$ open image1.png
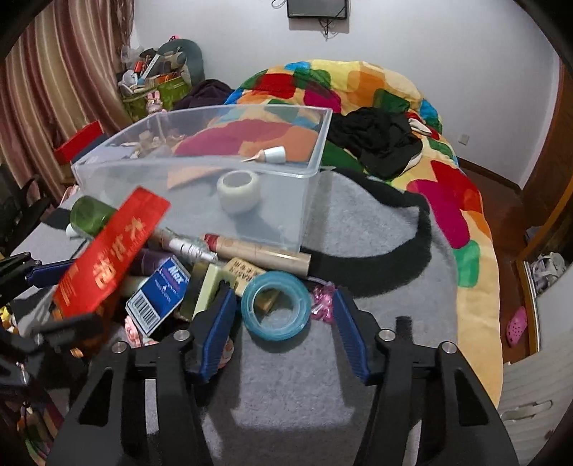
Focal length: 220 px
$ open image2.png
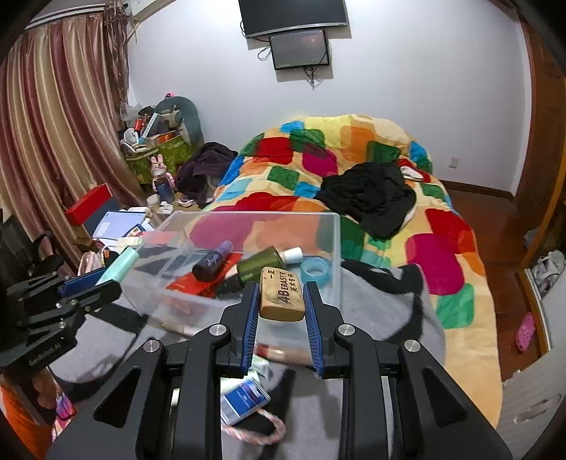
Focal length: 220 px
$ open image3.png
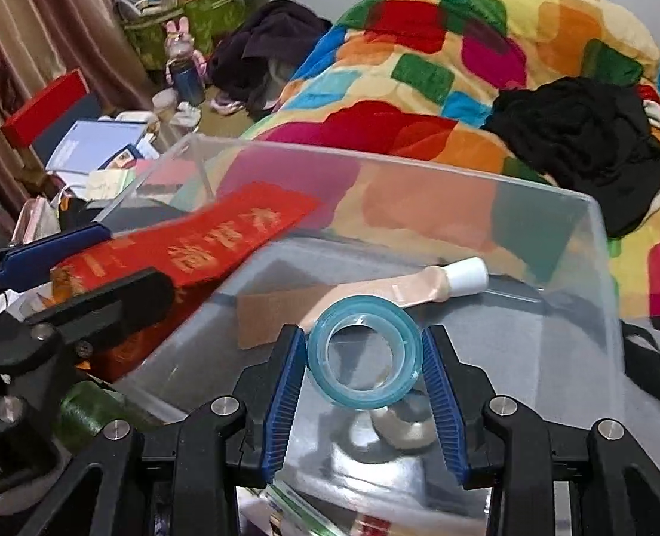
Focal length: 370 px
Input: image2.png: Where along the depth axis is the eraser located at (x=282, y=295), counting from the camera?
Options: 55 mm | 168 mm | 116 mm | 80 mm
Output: 116 mm
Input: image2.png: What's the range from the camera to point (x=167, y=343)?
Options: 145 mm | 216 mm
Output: 216 mm
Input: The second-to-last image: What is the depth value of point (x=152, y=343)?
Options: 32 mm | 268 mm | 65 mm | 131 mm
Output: 65 mm
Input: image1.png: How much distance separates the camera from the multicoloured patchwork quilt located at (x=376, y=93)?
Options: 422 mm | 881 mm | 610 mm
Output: 610 mm
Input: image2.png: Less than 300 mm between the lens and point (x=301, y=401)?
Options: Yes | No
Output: Yes
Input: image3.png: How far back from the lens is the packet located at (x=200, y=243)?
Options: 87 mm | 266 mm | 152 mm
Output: 152 mm
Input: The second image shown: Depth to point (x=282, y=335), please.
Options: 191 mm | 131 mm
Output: 191 mm
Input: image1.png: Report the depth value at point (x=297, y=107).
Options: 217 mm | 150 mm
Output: 217 mm
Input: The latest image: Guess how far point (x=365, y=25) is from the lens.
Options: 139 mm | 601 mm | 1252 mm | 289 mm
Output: 601 mm
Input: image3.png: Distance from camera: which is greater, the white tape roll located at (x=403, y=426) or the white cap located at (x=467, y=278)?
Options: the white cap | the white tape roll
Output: the white cap
